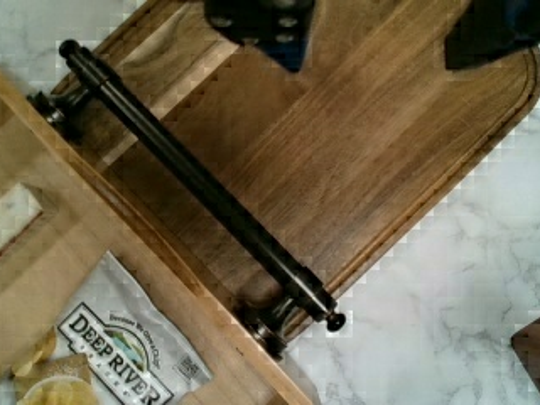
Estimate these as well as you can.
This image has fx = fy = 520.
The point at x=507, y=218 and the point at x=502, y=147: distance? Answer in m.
That's roughly 0.064 meters.
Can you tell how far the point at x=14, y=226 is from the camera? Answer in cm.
Estimated at 41.3 centimeters.
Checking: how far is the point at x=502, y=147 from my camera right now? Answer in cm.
The depth is 46.6 centimeters.
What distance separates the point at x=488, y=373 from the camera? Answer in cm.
I'd estimate 44.7 centimeters.
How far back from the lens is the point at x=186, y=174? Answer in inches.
Close to 15.3 inches.
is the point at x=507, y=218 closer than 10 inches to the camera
no
